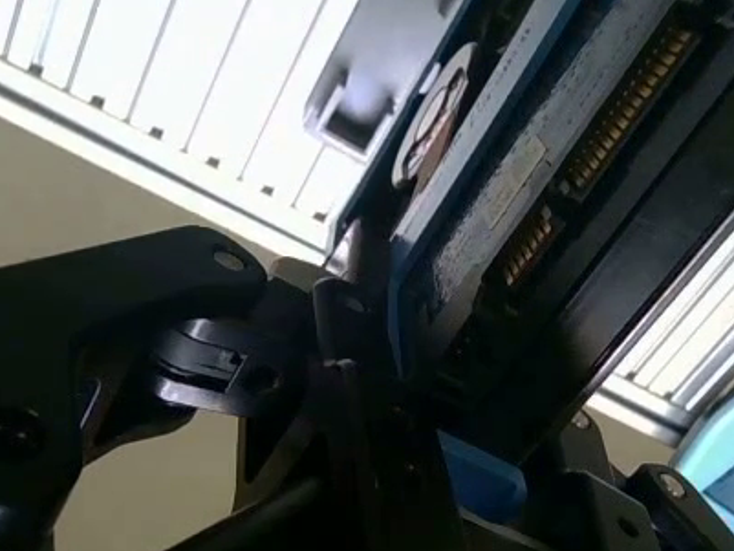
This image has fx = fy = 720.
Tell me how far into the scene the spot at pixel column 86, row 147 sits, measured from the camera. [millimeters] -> 496 mm
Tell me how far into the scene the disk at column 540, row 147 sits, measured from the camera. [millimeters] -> 107 mm
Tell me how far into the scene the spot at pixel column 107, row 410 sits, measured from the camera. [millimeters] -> 91 mm
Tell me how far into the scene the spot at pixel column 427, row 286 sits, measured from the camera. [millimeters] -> 122 mm
